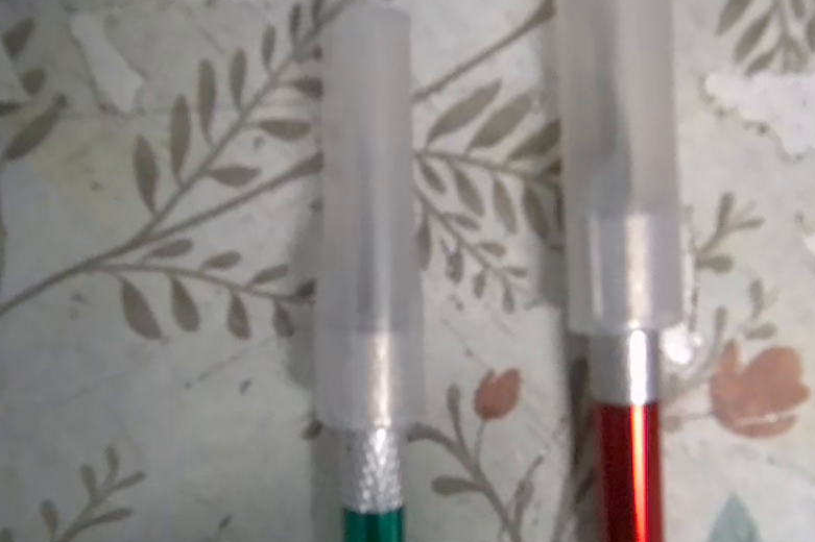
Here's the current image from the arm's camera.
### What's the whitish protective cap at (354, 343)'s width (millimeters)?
10

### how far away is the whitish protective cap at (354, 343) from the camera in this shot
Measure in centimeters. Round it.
8

